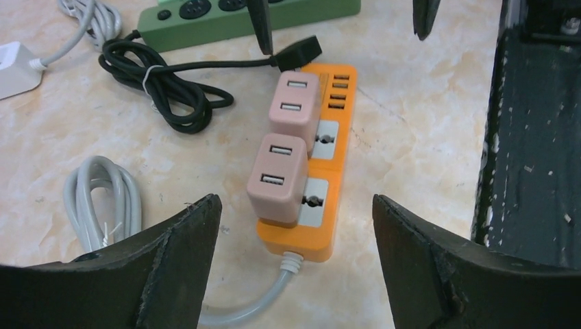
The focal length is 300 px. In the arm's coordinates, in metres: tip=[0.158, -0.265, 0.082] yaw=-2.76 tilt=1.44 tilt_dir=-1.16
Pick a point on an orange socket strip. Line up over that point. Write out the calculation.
Orange socket strip: pixel (305, 240)
Spot straight below the gripper: (298, 209)
Error right in the image ≈ 0.000 m
Error up in the image ≈ -0.005 m
Image right, in the arm's axes = (cos(yaw), sin(yaw)) = (cos(-2.76), sin(-2.76)) = (-0.928, -0.372)
Image up, in the arm's axes = (-sin(yaw), cos(yaw)) = (0.372, -0.928)
Move = error right × image right + error up × image up = 0.000 × (-0.928, -0.372) + (-0.005) × (0.372, -0.928) = (-0.002, 0.005) m
New position = tip + move = (0.158, -0.265) + (-0.002, 0.005) = (0.156, -0.260) m
Length of the move = √((-0.002)² + 0.005²) = 0.005 m
Lined up before the move (within 0.02 m)? 0.005 < 0.02, so yes
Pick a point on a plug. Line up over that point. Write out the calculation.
Plug: pixel (277, 181)
Spot straight below the gripper: (298, 209)
Error right in the image ≈ -0.009 m
Error up in the image ≈ 0.012 m
Image right, in the arm's axes = (cos(yaw), sin(yaw)) = (cos(-2.76), sin(-2.76)) = (-0.928, -0.372)
Image up, in the arm's axes = (-sin(yaw), cos(yaw)) = (0.372, -0.928)
Move = error right × image right + error up × image up = -0.009 × (-0.928, -0.372) + 0.012 × (0.372, -0.928) = (0.013, -0.008) m
New position = tip + move = (0.158, -0.265) + (0.013, -0.008) = (0.171, -0.273) m
Length of the move = √(0.013² + (-0.008)²) = 0.015 m
Lined up before the move (within 0.02 m)? 0.015 < 0.02, so yes
